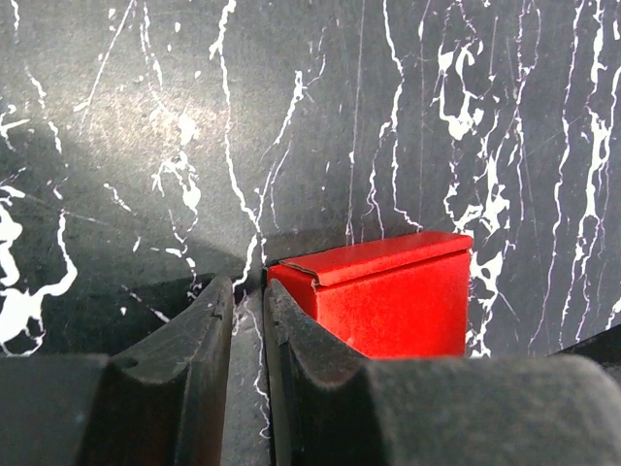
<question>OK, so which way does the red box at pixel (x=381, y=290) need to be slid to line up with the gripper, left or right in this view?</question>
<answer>left</answer>
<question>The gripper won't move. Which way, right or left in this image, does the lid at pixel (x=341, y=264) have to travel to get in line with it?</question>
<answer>left</answer>
